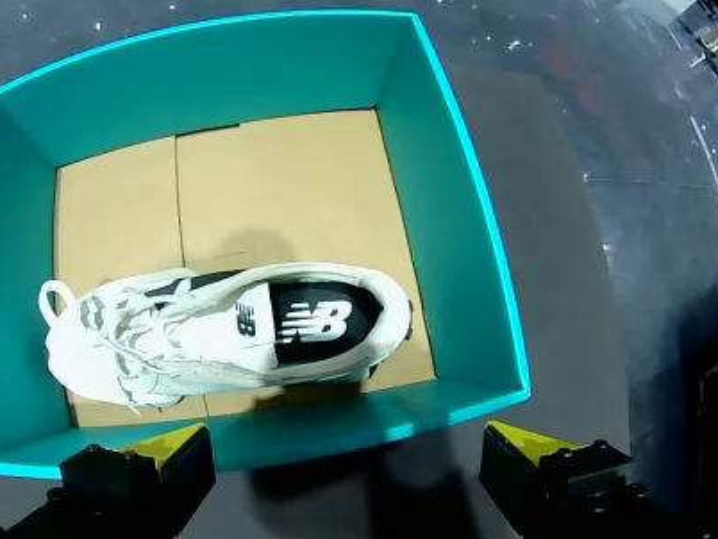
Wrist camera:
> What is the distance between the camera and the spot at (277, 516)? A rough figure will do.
28 centimeters
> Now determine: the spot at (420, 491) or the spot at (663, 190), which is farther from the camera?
the spot at (663, 190)
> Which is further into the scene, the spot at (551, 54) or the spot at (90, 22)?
the spot at (551, 54)
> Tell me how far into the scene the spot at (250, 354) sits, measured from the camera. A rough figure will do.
22 centimeters
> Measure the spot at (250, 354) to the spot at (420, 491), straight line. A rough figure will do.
23 centimeters
